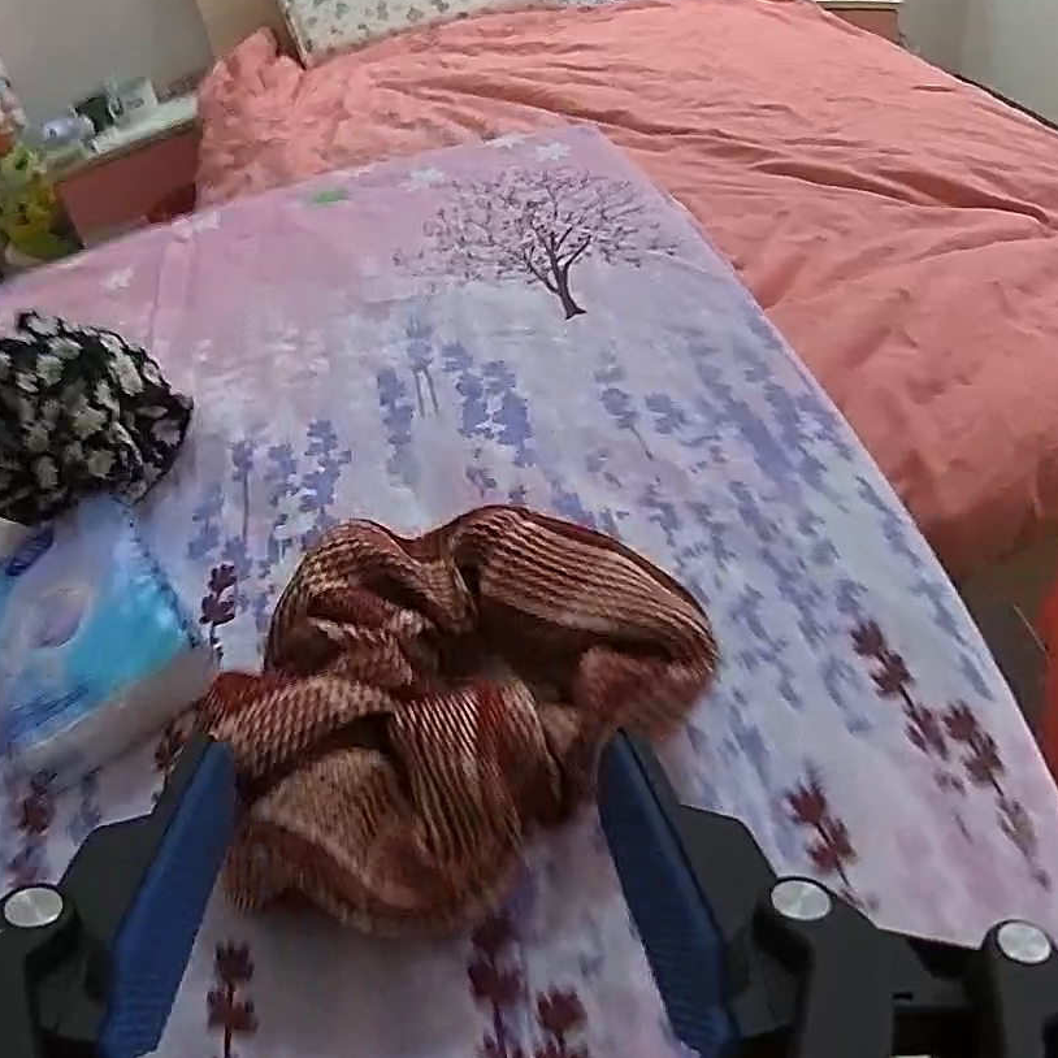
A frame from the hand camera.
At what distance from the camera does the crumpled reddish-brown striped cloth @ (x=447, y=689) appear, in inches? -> That's 6 in.
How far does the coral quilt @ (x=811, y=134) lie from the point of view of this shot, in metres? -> That's 0.92 m.
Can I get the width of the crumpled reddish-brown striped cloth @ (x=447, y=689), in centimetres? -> 7 cm wide.
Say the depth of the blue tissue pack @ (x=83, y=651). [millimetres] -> It's 167 mm away.
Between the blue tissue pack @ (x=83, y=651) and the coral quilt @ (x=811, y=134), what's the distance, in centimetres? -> Just about 115 cm.
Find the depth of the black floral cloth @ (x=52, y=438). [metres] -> The camera is 0.19 m from the black floral cloth @ (x=52, y=438).
